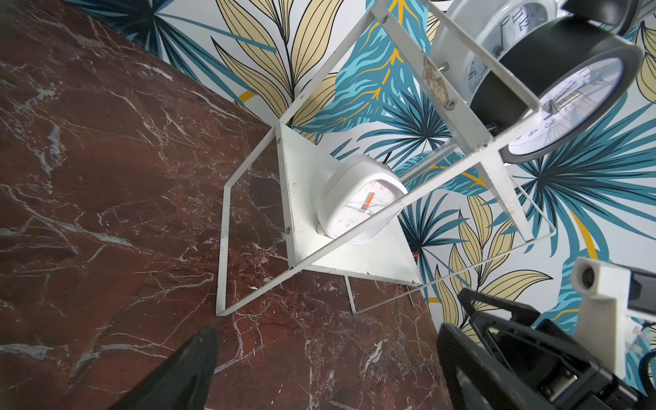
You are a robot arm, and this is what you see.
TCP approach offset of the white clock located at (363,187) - 14.7cm
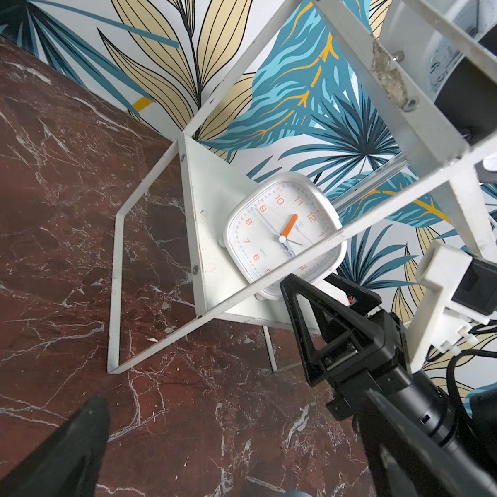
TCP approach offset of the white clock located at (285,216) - 17.2cm
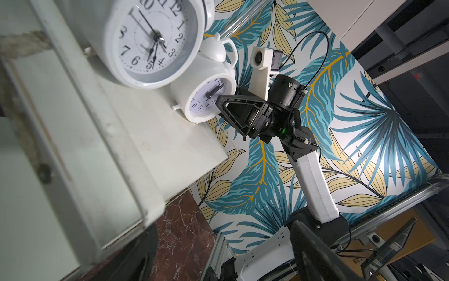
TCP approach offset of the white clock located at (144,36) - 6.7cm
